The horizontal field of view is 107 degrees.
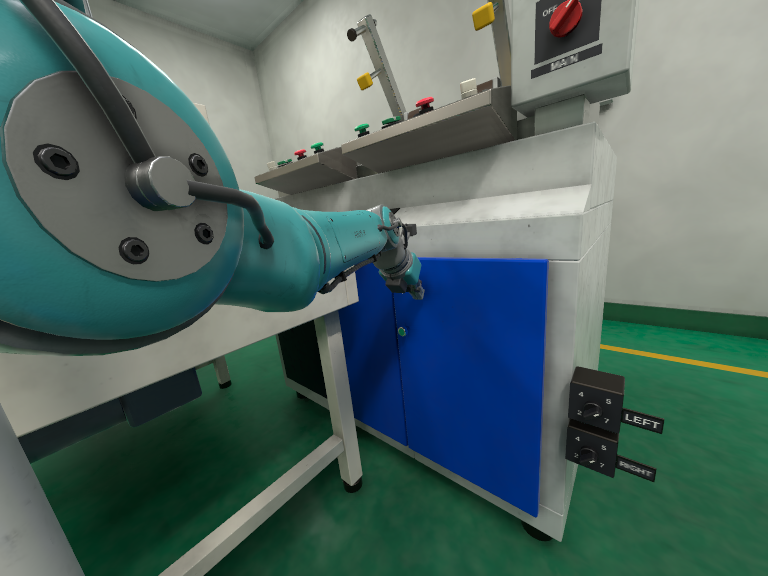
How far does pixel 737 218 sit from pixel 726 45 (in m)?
0.81

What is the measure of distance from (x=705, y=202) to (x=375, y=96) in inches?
96.81

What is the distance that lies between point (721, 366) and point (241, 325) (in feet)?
6.43

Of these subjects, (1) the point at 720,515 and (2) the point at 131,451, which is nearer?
(1) the point at 720,515

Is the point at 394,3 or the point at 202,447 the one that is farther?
the point at 394,3

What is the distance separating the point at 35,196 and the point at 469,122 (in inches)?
24.33

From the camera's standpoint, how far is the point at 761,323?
1451mm

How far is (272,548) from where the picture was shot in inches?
29.15

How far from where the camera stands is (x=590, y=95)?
511 millimetres

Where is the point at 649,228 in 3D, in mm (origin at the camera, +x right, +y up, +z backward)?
(1537, 344, -1640)

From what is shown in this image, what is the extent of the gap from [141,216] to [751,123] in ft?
7.57

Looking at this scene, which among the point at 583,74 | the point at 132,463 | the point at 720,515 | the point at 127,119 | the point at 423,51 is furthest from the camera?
the point at 423,51

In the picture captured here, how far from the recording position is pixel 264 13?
297.8 centimetres

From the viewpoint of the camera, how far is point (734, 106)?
1346 millimetres

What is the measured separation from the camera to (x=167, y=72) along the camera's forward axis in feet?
9.73

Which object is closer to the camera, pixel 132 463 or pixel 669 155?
pixel 132 463

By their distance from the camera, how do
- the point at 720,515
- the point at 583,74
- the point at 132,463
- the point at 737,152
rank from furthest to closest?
1. the point at 737,152
2. the point at 132,463
3. the point at 720,515
4. the point at 583,74

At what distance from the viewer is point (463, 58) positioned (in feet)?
6.72

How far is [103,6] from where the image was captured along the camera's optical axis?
2.58 m

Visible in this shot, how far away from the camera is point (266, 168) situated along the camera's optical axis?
3.84m

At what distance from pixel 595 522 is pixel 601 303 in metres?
0.67

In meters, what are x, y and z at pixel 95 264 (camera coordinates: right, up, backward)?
(-0.078, 0.006, -0.077)

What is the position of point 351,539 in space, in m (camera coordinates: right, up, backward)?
(-0.085, -0.659, -0.742)
